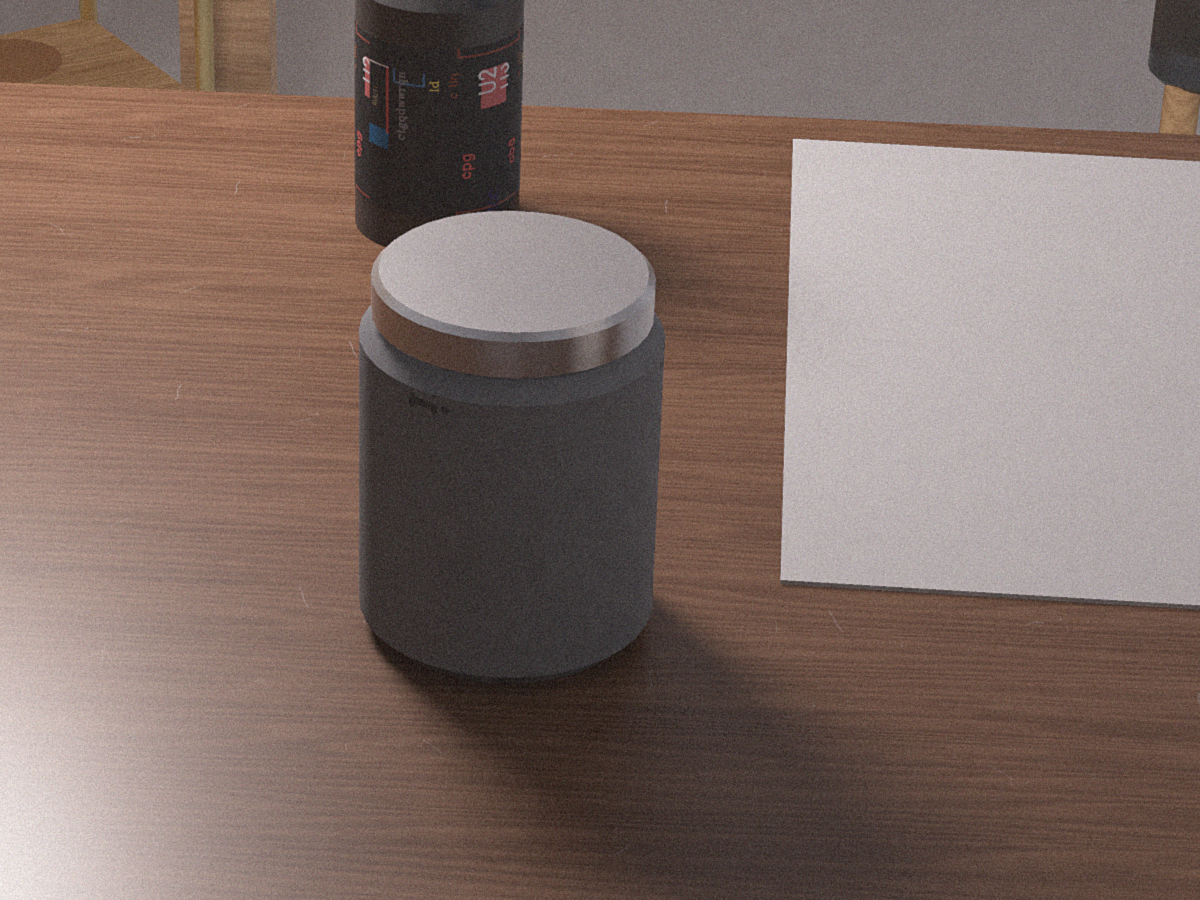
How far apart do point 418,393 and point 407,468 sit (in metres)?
0.025

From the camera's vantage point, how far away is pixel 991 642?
3.368ft

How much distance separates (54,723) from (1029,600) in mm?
295

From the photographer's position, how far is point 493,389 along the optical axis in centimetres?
94.8

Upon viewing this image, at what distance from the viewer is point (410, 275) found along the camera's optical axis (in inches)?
38.16

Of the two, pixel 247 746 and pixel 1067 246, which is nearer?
pixel 247 746

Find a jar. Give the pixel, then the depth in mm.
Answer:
[509,445], 953 mm

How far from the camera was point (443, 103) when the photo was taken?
120.9 cm

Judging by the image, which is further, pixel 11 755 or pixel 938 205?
pixel 938 205

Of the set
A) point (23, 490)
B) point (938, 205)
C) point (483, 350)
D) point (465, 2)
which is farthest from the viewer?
point (938, 205)

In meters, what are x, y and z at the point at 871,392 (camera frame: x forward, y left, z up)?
(1.157, -0.091, 0.019)

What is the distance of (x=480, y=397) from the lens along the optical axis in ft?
3.109

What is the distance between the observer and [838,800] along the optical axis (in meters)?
0.953

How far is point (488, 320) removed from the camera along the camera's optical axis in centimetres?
94.7

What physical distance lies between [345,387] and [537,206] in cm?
15.7

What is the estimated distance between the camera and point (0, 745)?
0.963m

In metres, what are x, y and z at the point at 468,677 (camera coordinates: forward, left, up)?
(0.996, 0.038, -0.065)

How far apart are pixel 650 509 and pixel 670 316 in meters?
0.216
